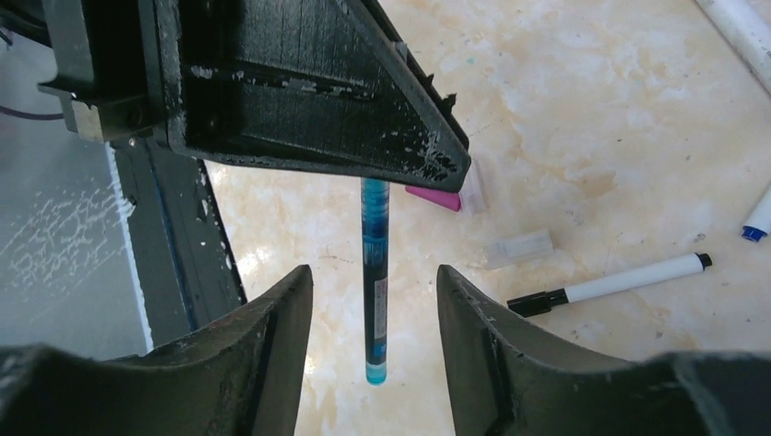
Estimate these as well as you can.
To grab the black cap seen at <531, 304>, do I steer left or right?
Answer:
right
